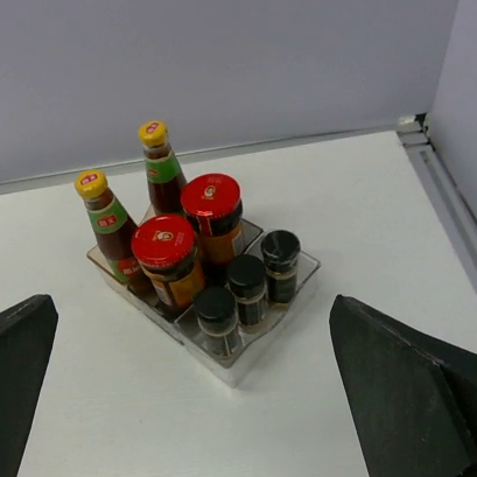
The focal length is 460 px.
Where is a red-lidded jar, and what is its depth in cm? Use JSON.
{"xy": [212, 205], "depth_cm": 48.3}
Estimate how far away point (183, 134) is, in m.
0.755
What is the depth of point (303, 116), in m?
0.728
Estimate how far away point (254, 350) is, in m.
0.488
